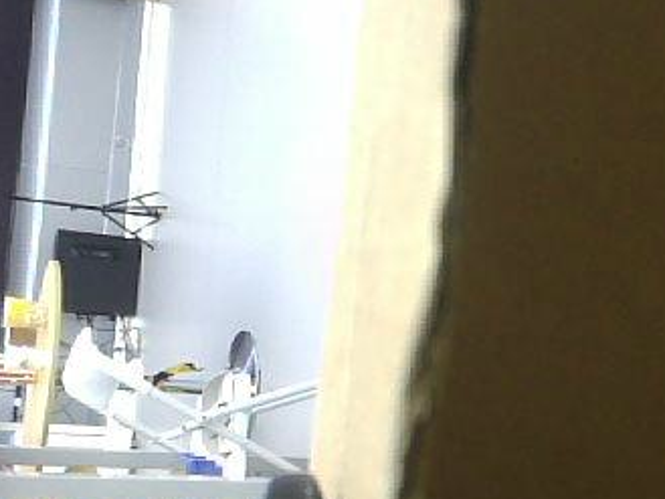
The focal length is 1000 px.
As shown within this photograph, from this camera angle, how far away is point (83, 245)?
4.166 m

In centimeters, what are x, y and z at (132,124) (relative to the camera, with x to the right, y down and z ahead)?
(-88.5, -55.4, 444.9)

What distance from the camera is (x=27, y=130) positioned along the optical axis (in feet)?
13.971

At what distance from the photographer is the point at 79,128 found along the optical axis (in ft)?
14.289

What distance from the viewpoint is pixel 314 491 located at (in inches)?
4.34

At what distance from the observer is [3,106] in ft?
13.819

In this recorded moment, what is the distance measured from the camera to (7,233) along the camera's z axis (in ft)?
13.752

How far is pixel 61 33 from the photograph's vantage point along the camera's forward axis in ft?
14.222

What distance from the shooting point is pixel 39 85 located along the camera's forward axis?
4.296 meters

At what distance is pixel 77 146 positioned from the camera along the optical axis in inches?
171.19
